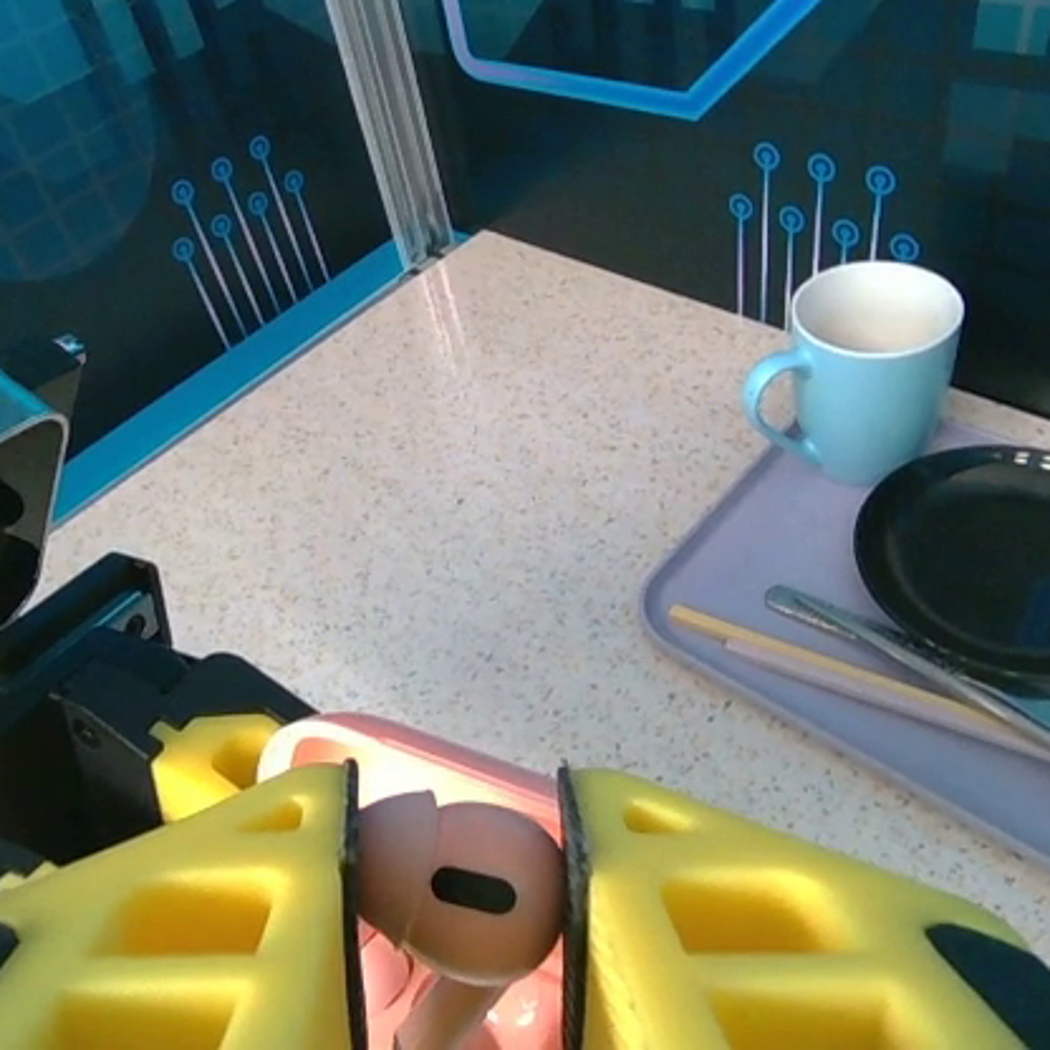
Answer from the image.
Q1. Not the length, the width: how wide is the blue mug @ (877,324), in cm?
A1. 9.1 cm

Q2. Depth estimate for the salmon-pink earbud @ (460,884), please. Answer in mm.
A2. Roughly 84 mm from the viewpoint.

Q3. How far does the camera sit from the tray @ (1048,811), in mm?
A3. Its depth is about 406 mm.

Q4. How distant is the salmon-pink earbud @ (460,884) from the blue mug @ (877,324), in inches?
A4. I'd say 20.4 in.

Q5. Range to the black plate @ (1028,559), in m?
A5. It's 0.487 m away.

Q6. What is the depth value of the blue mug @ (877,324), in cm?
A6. The depth is 53.5 cm.

